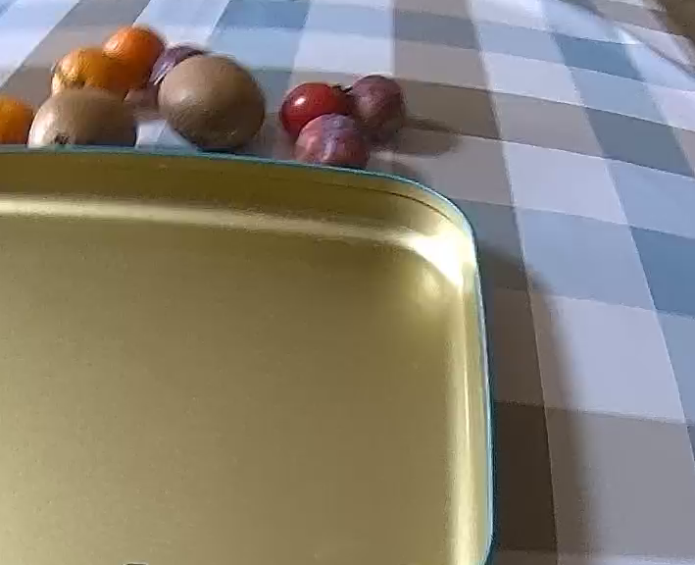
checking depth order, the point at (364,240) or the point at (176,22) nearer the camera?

point at (364,240)

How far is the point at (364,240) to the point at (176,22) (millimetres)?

289

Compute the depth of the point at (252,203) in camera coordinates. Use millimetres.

333

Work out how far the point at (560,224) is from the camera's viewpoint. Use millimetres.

363

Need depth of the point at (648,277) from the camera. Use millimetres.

342

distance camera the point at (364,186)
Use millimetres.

323

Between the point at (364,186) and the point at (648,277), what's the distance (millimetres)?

147

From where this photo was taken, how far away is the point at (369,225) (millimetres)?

333

